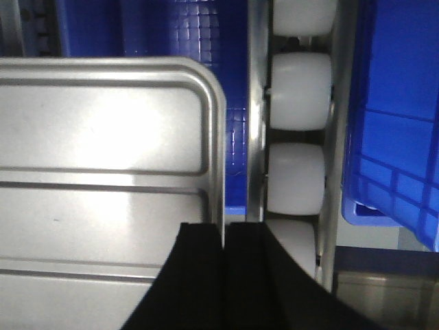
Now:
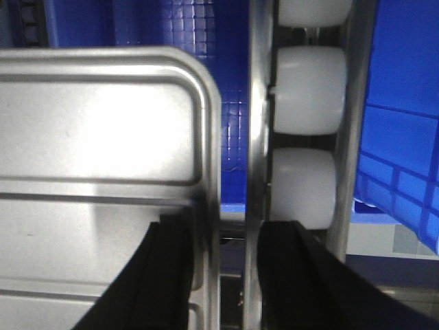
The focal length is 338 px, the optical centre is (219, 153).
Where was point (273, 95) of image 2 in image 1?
[269, 95]
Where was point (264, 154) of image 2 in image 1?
[262, 148]
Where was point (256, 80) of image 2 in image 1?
[254, 82]
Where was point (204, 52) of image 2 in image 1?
[209, 60]
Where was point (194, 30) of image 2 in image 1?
[199, 39]
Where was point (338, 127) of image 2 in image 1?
[325, 123]
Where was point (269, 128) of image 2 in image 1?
[266, 125]
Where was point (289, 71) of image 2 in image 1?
[283, 74]
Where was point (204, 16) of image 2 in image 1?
[209, 26]
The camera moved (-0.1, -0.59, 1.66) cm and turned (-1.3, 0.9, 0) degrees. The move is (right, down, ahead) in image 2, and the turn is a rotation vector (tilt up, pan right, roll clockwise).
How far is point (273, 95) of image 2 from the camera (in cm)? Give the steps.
Same point in image 1: (269, 95)
Lens distortion: small
With the camera's turn undone = (269, 95) rotated by (1.3, -0.9, 0) degrees = (264, 87)
Parallax in x = 264 − 273 = -9 px, too small to triangulate
Depth by eye ≈ 11.9 cm
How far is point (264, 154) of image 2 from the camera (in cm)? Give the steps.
Same point in image 1: (262, 148)
Lens distortion: small
With the camera's turn undone = (262, 148) rotated by (1.3, -0.9, 0) degrees = (257, 140)
Parallax in y = 140 − 154 = -14 px
Pixels from centre = 140 − 153 = -13 px
Depth = (focal length × move down − pixels from centre × move ahead) / parallax = (338 × (-0.59) − (-13) × 1.66) / (-14) = (-199.42 − (-21.58)) / (-14) = -177.84 / (-14) = 12.7 cm
